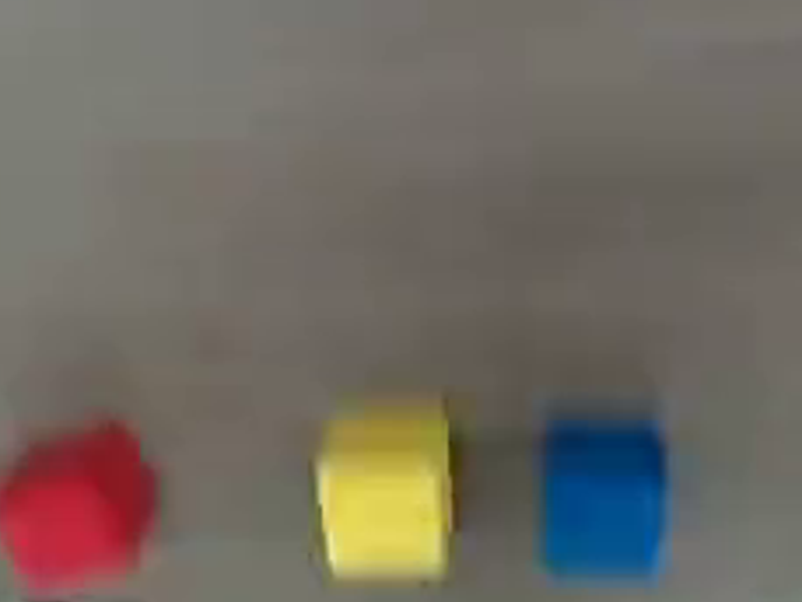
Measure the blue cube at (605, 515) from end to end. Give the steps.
True size ≈ 6.6 cm
Edges: (605, 418), (605, 575)
Size in the image = 575 − 418 = 157 px
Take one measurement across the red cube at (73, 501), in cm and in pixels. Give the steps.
True size ≈ 6.1 cm
Edges: (56, 440), (96, 578)
Size in the image = √((96 − 56)² + (578 − 440)²) = 144 px
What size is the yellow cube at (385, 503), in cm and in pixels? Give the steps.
True size ≈ 7.2 cm
Edges: (385, 404), (385, 575)
Size in the image = 575 − 404 = 171 px
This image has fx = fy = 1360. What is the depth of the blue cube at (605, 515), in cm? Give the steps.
Distance from the camera = focal length × true size / size in the image = 1360 × 6.6 / 157 = 57.2 cm
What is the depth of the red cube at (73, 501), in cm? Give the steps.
Distance from the camera = focal length × true size / size in the image = 1360 × 6.1 / 144 = 57.6 cm
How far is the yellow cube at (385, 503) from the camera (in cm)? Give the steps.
Distance from the camera = focal length × true size / size in the image = 1360 × 7.2 / 171 = 57.3 cm
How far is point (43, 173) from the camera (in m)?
0.558
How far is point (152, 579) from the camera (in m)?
0.635
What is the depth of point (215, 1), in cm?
52.9
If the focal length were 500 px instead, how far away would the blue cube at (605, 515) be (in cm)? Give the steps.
Distance from the camera = focal length × true size / size in the image = 500 × 6.6 / 157 = 21.0 cm
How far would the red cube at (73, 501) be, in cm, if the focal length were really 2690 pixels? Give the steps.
Distance from the camera = focal length × true size / size in the image = 2690 × 6.1 / 144 = 114.0 cm
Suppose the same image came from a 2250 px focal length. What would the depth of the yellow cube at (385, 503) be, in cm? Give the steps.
Distance from the camera = focal length × true size / size in the image = 2250 × 7.2 / 171 = 94.7 cm
